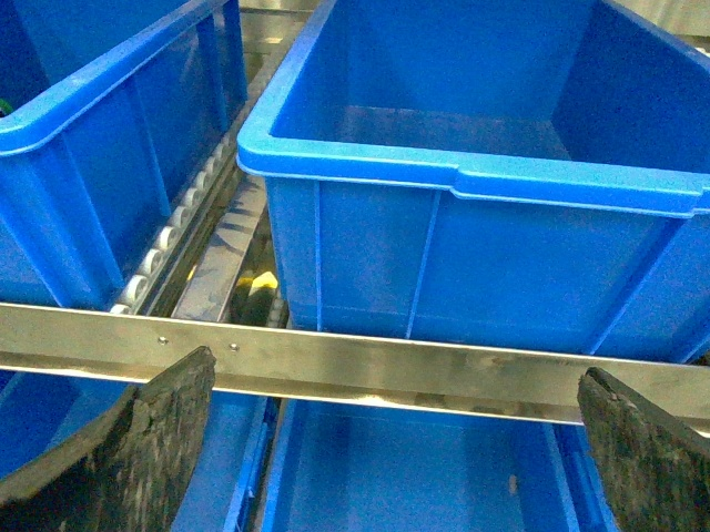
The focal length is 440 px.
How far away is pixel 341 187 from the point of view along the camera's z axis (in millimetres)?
236

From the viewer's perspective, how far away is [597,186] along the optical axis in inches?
8.15

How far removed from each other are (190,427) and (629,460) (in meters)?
0.083

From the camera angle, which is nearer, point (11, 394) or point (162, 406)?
point (162, 406)

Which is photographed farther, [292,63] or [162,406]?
[292,63]

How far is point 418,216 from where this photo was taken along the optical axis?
0.799 feet

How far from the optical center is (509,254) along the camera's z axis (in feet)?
0.847

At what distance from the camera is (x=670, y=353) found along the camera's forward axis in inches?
12.40

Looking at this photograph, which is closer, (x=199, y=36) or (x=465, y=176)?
(x=465, y=176)

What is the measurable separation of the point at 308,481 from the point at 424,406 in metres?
0.539

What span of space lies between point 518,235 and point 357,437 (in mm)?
685

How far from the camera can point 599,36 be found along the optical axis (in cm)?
52.4

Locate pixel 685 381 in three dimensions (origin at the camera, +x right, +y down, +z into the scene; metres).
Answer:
(0.216, 0.071, 0.289)

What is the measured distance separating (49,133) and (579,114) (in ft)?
1.825

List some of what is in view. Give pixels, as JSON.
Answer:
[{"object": "metal rail", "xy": [366, 370]}]

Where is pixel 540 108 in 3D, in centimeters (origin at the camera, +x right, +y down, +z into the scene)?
(27.2, -24.5, 64.9)

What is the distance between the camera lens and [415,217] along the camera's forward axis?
24.4cm

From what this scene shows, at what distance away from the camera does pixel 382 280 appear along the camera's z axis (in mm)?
290
